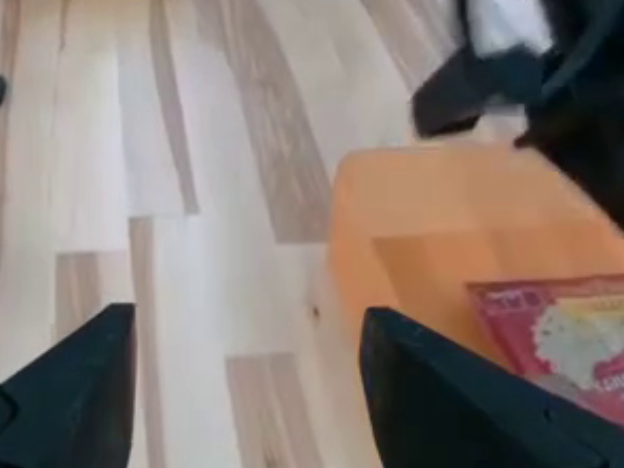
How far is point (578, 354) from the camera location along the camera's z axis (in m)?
0.39

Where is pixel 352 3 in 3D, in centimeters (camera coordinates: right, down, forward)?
(3.3, -20.7, 62.5)

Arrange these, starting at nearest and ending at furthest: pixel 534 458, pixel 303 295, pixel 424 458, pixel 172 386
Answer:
1. pixel 534 458
2. pixel 424 458
3. pixel 172 386
4. pixel 303 295

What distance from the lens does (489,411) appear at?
0.244ft

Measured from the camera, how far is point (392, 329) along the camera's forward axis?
0.10 m

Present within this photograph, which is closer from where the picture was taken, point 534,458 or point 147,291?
point 534,458

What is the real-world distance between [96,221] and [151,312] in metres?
0.07

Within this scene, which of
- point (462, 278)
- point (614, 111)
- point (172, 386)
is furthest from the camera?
point (462, 278)

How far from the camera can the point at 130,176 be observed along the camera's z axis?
1.411 ft

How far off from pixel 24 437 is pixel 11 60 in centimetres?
49.0

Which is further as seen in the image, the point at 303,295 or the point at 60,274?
the point at 303,295

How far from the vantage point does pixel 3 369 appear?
1.064 ft

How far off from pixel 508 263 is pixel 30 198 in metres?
0.30

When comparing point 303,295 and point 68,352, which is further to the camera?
point 303,295

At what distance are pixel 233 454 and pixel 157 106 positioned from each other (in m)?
0.26

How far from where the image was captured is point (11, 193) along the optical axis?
15.71 inches

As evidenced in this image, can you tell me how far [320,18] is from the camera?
1.966 feet

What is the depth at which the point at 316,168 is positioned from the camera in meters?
0.47

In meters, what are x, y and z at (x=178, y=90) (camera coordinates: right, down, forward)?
(-0.100, -0.107, 0.497)

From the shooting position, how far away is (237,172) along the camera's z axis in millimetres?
452

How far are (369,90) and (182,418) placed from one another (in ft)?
1.01

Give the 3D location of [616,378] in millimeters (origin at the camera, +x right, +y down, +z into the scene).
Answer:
(154, 74, 388)

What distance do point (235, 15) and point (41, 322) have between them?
338 millimetres
